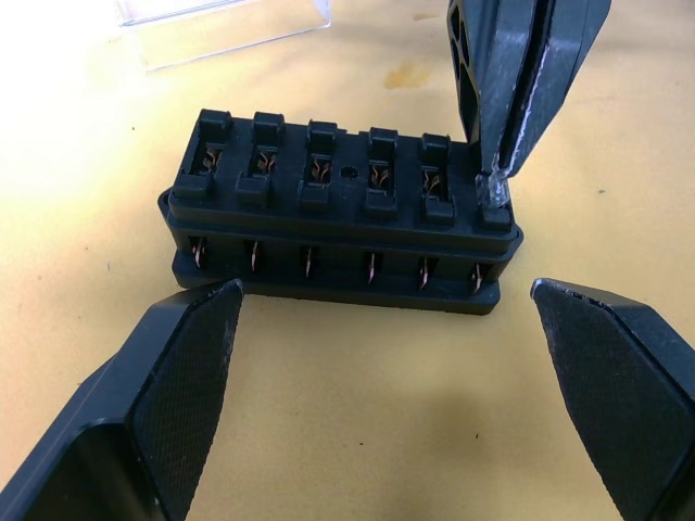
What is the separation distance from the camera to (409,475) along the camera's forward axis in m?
0.101

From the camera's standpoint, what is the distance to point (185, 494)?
6.8cm

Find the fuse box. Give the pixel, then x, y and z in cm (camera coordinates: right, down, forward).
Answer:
(336, 213), at (-0.2, -1.1, 10.8)

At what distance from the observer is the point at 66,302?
4.69 inches

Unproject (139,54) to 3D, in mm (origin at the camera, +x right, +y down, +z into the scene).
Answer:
(-88, -86, 181)

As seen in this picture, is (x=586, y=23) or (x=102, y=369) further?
(x=586, y=23)

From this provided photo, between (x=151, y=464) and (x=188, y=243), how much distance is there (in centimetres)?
6.4

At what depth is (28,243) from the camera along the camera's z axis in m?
0.129

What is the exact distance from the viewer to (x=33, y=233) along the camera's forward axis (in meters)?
0.131

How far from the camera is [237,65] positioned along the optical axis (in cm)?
17.9

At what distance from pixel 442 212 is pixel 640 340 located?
2.01 inches

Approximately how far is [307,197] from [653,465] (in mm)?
83

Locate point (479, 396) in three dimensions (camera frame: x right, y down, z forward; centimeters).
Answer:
(3.5, 3.7, 11.1)

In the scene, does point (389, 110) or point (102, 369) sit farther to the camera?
point (389, 110)

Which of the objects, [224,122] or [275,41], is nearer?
[224,122]

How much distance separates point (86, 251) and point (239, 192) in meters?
0.060

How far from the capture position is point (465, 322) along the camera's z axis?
0.404ft

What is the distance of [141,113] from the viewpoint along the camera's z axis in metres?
0.162
